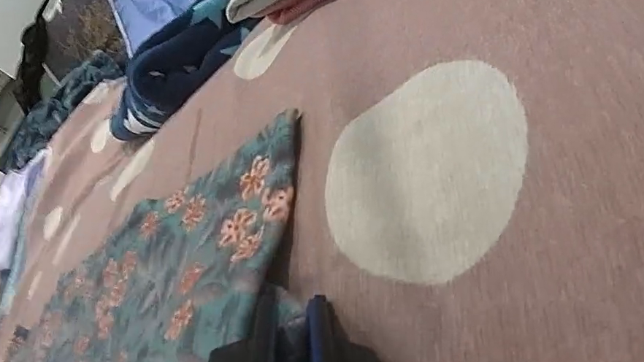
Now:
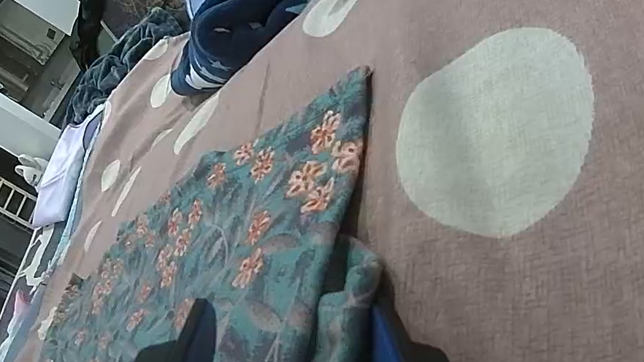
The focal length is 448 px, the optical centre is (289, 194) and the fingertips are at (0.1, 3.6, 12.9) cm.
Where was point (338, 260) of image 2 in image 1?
[264, 310]
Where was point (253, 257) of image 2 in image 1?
[184, 308]
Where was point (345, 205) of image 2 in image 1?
[273, 252]
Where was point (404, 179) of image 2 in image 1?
[334, 227]
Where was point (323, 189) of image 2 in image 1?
[253, 238]
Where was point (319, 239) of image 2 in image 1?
[244, 285]
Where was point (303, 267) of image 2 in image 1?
[228, 316]
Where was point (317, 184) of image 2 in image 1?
[248, 233]
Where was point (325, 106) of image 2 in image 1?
[253, 151]
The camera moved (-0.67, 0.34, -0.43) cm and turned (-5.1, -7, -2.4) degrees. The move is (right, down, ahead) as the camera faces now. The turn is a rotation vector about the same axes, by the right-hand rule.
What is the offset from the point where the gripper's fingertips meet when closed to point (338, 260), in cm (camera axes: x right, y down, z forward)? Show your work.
Same point in image 1: (264, 310)
Lens distortion: too large to triangulate
Depth ≈ 13.2 cm
Right of the camera = (x - centre x) · depth / focal length = (338 - 289) · 13.2 / 448 = 1.4 cm
Down from the camera = (y - centre y) · depth / focal length = (260 - 194) · 13.2 / 448 = 1.9 cm
From the fingertips = (right, down, depth) - fingertips = (1.4, 1.9, 13.2) - (0.1, 3.6, 12.9) = (1.3, -1.7, 0.3) cm
Is that point where the fingertips would close? maybe
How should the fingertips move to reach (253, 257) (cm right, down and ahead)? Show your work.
Same point in image 1: (184, 308)
Lens distortion: too large to triangulate
Depth ≈ 17.0 cm
Right of the camera = (x - centre x) · depth / focal length = (253 - 289) · 17.0 / 448 = -1.4 cm
Down from the camera = (y - centre y) · depth / focal length = (257 - 194) · 17.0 / 448 = 2.4 cm
From the fingertips = (right, down, depth) - fingertips = (-1.4, 2.4, 17.0) - (0.1, 3.6, 12.9) = (-1.5, -1.2, 4.1) cm
Is that point where the fingertips would close? no
